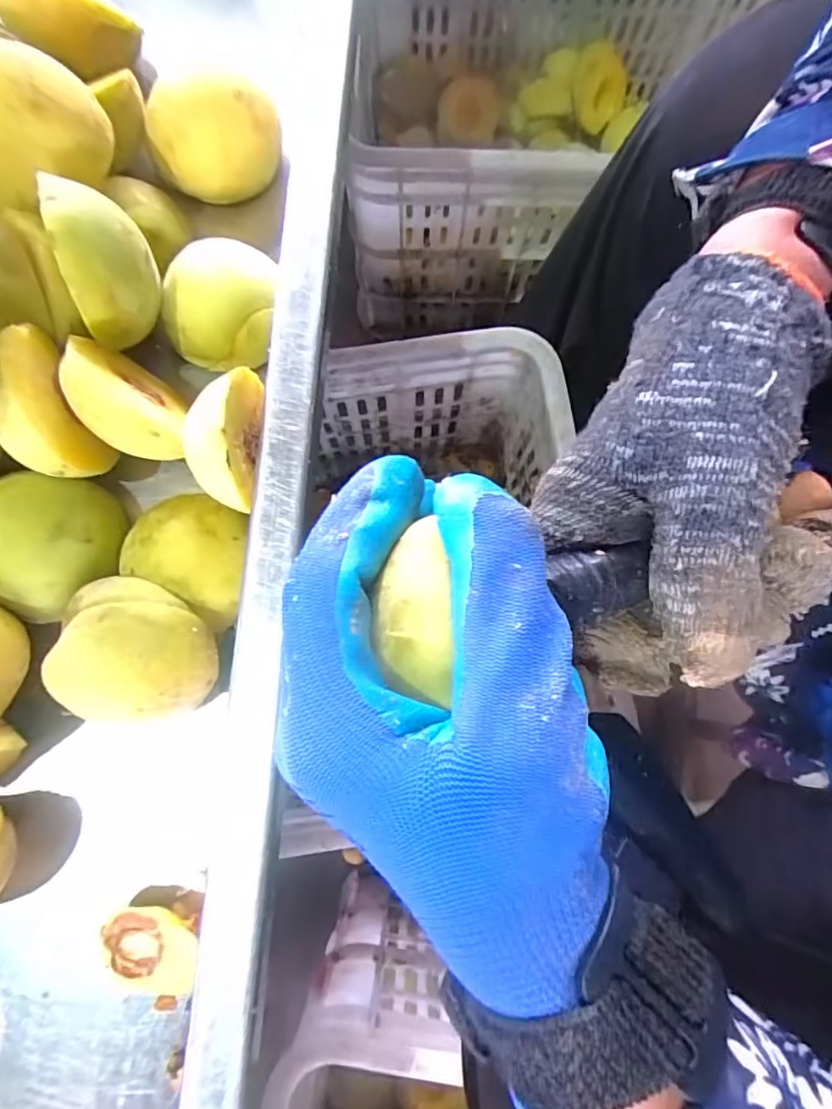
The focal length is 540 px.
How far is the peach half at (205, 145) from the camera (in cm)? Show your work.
Endpoints: (146, 135), (281, 135)
Real size ~ 6.8 cm
Size in the image = 281 - 146 = 135 px
Distance from the camera = focal length * real size / size in the image = 540 * 6.8 / 135 = 27.2 cm
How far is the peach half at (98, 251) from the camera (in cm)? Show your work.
Endpoints: (43, 172), (124, 350)
Real size ~ 8.1 cm
Size in the image = sqrt((124 - 43)**2 + (350 - 172)**2) = 196 px
Distance from the camera = focal length * real size / size in the image = 540 * 8.1 / 196 = 22.3 cm
